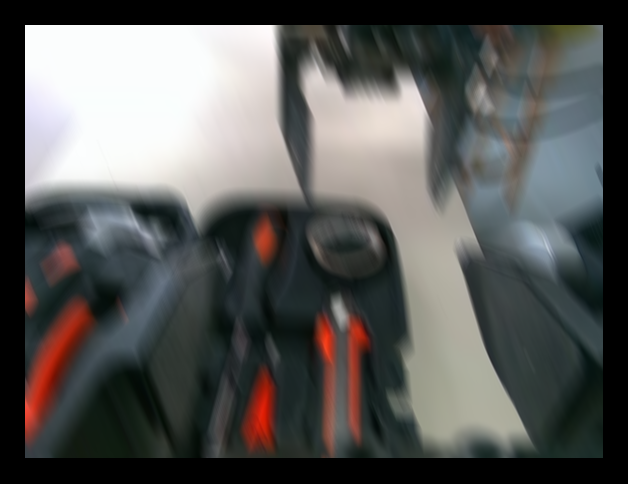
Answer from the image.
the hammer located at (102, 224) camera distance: 247 mm.
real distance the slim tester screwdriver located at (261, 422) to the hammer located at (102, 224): 174 mm.
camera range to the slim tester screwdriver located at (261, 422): 177 mm.
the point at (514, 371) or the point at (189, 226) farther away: The point at (189, 226).
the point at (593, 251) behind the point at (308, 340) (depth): 171 mm.
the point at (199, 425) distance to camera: 178 mm.
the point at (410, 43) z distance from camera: 184 mm.
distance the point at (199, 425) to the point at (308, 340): 73 mm.
